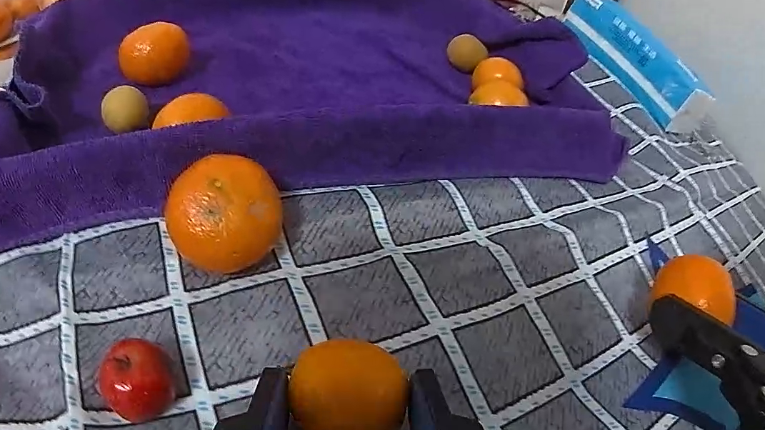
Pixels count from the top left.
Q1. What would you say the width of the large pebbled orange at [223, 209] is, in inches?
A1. ~1.6in.

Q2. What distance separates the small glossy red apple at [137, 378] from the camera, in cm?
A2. ~10.9cm.

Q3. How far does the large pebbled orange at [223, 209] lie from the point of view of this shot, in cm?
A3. ~13.6cm.

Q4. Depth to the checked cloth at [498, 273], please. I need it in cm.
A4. ~17.3cm.

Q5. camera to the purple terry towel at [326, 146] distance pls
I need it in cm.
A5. ~17.1cm.

